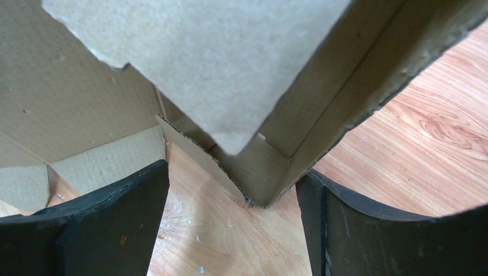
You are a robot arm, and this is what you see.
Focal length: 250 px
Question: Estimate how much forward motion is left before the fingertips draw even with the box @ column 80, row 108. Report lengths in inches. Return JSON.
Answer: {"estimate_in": 1.0}

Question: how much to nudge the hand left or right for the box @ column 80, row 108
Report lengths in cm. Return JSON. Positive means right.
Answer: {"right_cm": -9.3}

